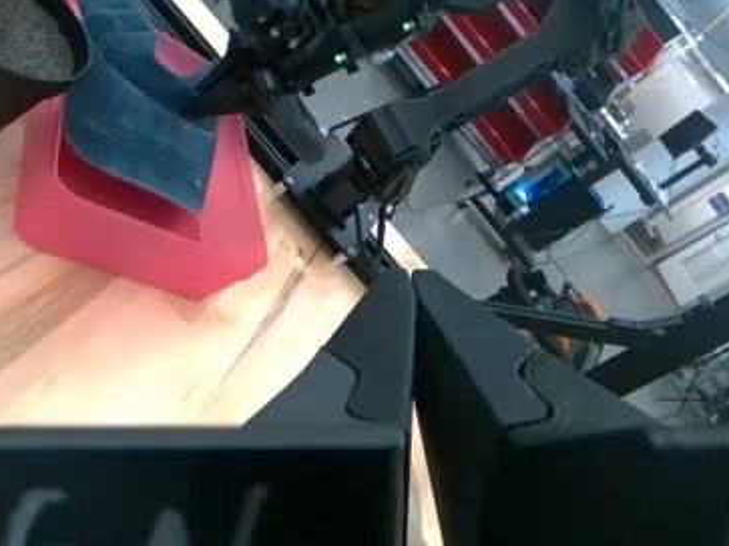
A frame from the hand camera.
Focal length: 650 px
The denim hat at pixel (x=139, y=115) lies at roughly fifty-one centimetres from the camera.
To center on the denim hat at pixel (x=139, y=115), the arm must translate left.
